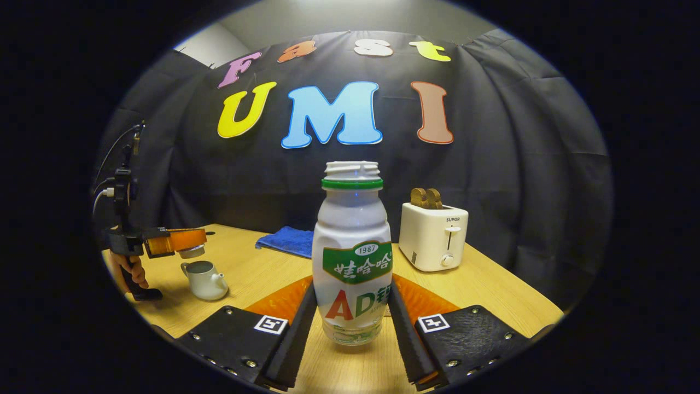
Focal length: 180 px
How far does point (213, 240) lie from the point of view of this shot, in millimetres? 417 millimetres.
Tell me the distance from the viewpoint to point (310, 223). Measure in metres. 0.543 metres.
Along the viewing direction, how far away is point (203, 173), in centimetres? 53.8 centimetres.
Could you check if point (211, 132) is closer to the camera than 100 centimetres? Yes.
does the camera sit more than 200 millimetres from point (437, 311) No.
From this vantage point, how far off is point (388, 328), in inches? 6.2 inches.
